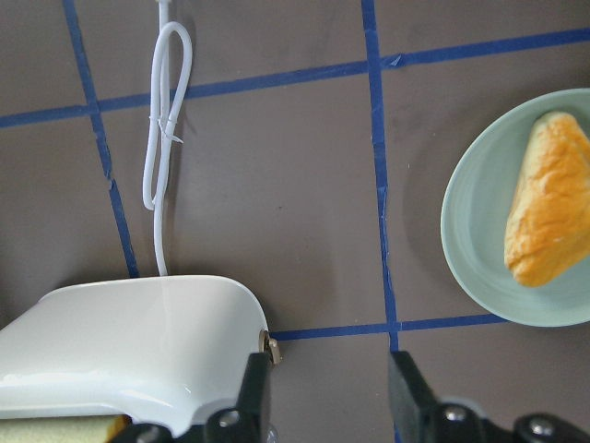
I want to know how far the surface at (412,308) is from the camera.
About 40.5 centimeters.
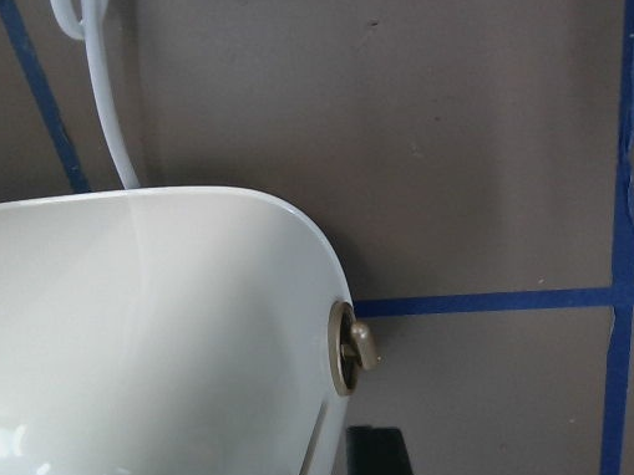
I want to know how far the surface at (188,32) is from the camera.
About 23.5 centimeters.
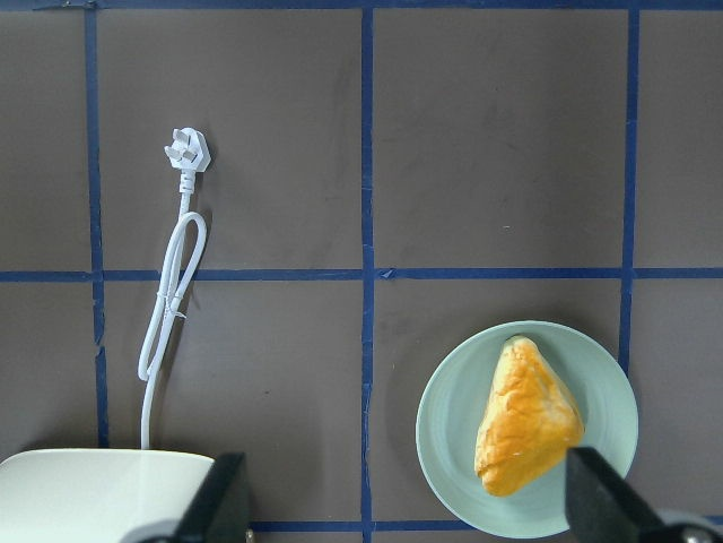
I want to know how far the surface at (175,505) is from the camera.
About 42.4 centimeters.
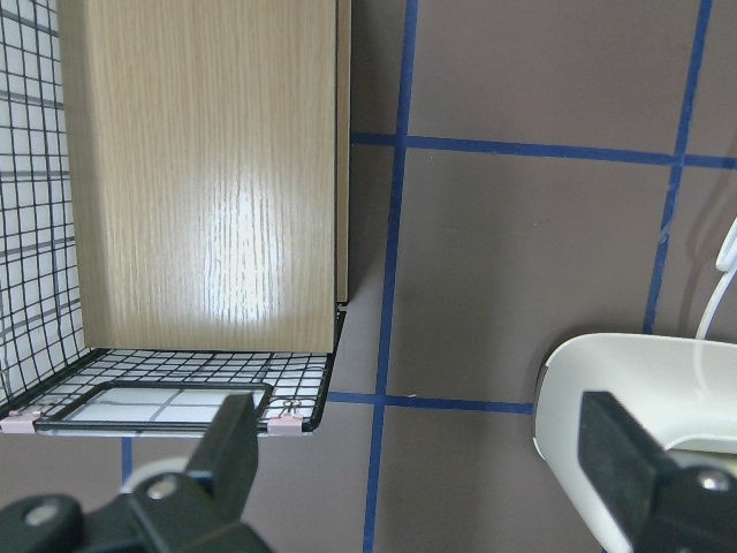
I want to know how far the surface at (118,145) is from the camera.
About 38.7 centimeters.
